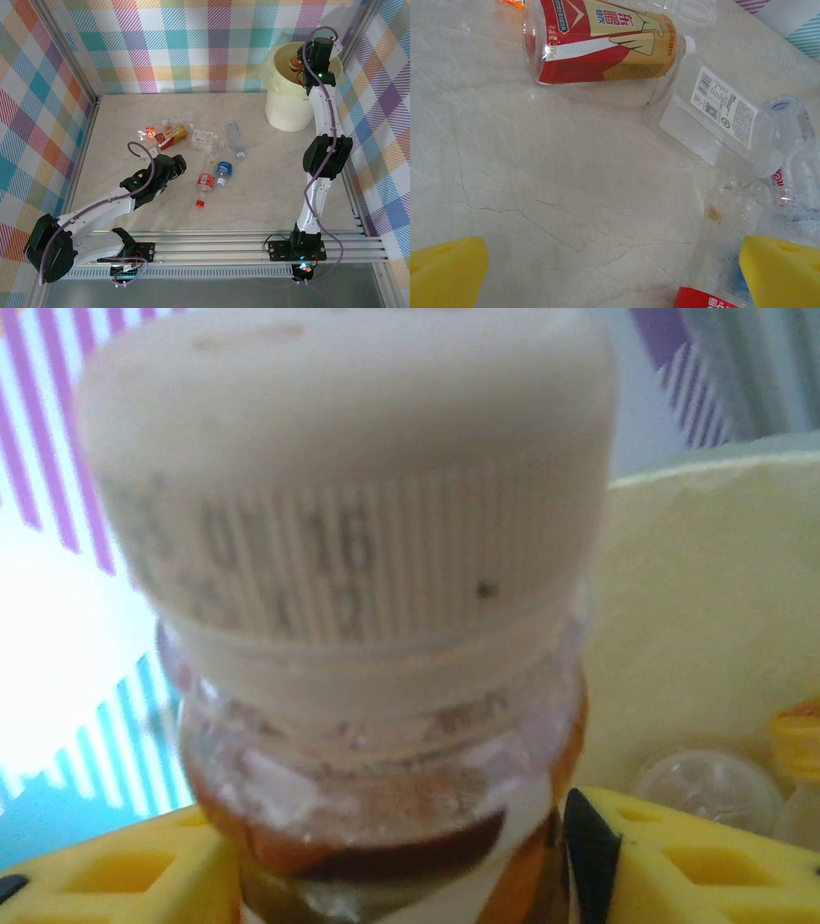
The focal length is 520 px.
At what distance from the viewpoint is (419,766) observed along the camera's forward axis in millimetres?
60

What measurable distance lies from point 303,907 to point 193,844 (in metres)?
0.02

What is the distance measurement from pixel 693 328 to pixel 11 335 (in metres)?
0.26

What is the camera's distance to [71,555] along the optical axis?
17.4 centimetres

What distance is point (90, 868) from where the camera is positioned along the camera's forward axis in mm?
67

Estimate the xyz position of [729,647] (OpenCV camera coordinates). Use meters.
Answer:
(0.098, 0.010, 0.160)

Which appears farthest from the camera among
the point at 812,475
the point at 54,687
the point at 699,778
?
the point at 699,778

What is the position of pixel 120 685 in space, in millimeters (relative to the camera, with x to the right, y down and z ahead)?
(-112, 26, 199)

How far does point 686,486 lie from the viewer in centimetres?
13.0

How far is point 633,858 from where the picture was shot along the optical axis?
6.6 cm

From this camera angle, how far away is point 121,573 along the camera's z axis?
18.3cm

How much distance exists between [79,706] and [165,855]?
15.9 cm

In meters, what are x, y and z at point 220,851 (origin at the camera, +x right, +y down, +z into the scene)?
(-0.026, 0.032, 0.071)

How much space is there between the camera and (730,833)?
0.231 ft

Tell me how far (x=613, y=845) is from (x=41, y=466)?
0.18 meters

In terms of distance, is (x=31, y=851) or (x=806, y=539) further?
(x=31, y=851)

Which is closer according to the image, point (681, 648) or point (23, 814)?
point (681, 648)

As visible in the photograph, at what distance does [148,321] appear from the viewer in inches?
6.10

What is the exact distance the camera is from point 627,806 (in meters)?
0.08

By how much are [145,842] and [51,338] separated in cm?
15.1

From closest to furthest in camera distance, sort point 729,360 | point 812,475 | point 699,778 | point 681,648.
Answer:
point 812,475, point 681,648, point 699,778, point 729,360

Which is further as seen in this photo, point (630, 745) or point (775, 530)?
point (630, 745)

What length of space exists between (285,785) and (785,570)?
13.3 cm
